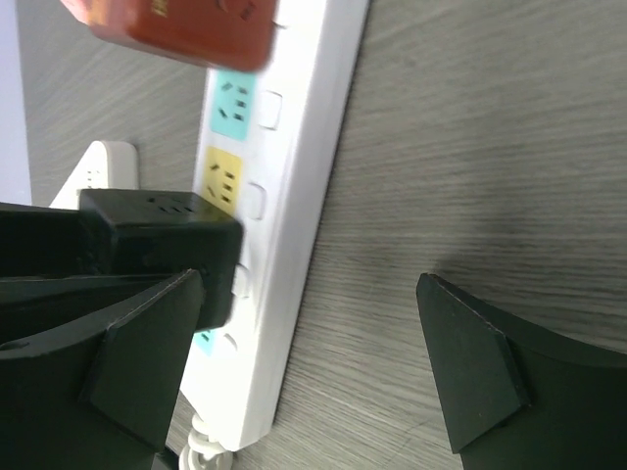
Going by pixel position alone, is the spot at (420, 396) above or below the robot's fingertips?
Below.
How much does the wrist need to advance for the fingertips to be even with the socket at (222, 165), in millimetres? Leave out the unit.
71
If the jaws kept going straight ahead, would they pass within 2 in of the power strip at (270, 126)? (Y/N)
Y.
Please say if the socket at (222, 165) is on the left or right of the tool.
left
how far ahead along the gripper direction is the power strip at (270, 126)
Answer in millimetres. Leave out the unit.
63
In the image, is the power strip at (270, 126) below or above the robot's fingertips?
Above.
